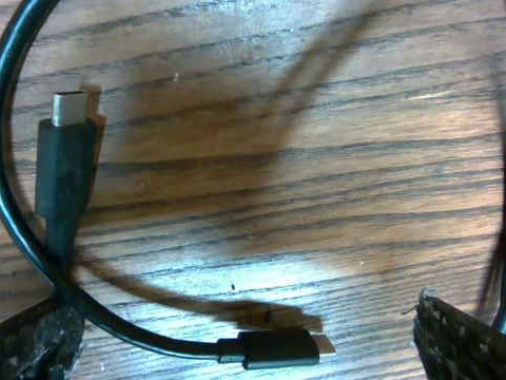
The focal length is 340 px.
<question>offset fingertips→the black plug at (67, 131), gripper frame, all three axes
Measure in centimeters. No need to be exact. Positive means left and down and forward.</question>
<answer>4, -5, 0</answer>
